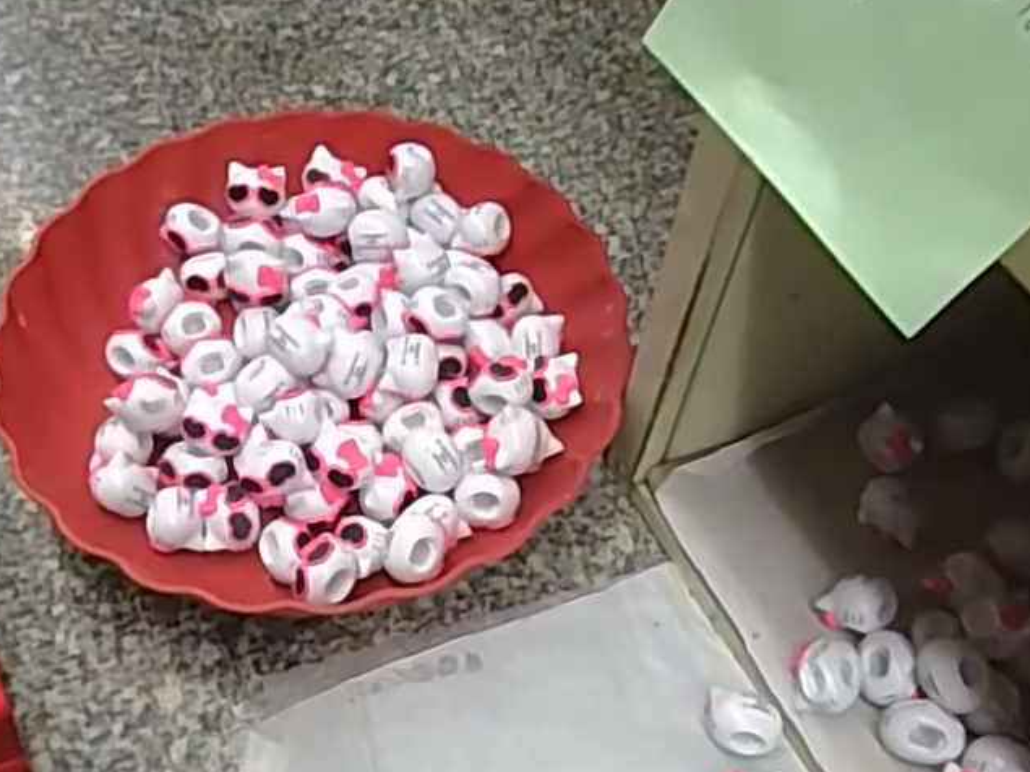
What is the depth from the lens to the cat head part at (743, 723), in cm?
37.2
